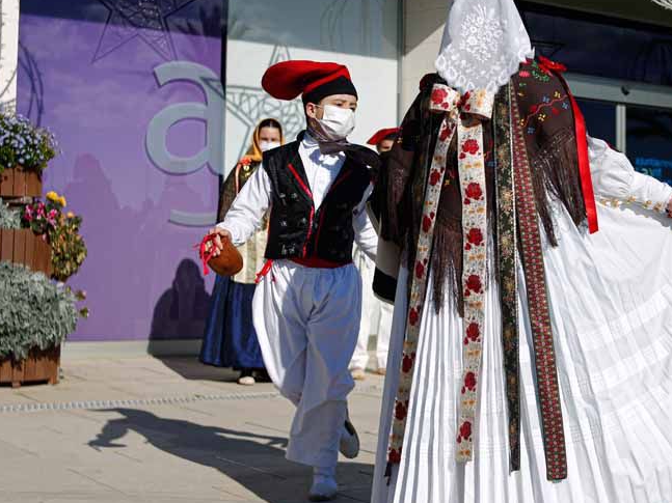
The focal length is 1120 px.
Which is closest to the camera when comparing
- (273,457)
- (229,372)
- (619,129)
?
(273,457)

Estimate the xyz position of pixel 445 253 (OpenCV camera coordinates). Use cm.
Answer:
(38, 1, 392)

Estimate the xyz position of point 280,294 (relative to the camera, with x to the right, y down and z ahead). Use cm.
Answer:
(-24, 19, 507)

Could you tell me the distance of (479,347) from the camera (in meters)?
3.77

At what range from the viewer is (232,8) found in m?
11.8

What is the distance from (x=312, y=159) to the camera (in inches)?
202

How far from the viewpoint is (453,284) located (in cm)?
387

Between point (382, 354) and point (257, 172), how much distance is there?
4.85 m

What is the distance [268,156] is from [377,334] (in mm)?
5853

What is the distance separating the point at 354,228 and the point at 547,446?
174 cm

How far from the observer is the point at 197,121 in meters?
11.5

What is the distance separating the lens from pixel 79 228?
10.6m

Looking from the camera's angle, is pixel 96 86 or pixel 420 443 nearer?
pixel 420 443

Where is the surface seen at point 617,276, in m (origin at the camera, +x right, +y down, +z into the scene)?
(1.00, 0.09, 3.93)

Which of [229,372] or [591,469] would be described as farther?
[229,372]

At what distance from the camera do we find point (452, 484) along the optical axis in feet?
12.2

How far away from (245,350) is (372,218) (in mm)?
5035

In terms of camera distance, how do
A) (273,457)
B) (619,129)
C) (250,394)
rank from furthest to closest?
(619,129) > (250,394) > (273,457)

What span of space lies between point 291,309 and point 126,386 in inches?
166

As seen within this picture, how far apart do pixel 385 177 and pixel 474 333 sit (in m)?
0.76

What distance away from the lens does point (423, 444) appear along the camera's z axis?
3.77 metres

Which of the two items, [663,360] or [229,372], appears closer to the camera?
[663,360]

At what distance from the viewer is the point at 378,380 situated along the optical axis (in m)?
9.53
